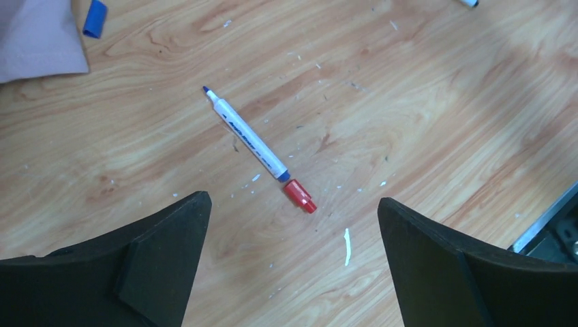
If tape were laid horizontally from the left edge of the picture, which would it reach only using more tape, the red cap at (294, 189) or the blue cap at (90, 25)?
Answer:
the red cap
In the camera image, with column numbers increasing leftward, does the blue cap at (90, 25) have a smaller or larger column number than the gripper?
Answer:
larger
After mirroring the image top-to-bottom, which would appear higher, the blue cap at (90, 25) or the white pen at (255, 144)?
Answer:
the white pen
